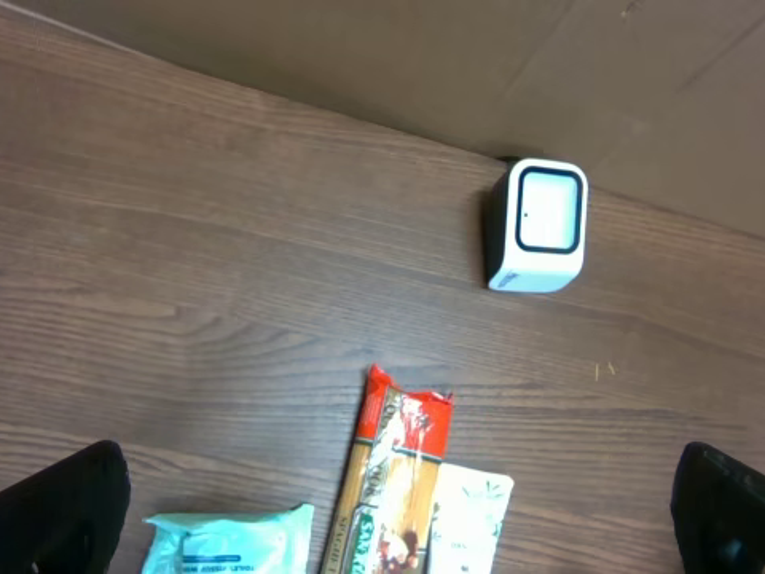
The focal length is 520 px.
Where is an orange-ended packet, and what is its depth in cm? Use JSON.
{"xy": [378, 541], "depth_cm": 43.0}
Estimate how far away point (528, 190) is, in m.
0.514
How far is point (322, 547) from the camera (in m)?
0.451
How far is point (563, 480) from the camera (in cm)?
52.3
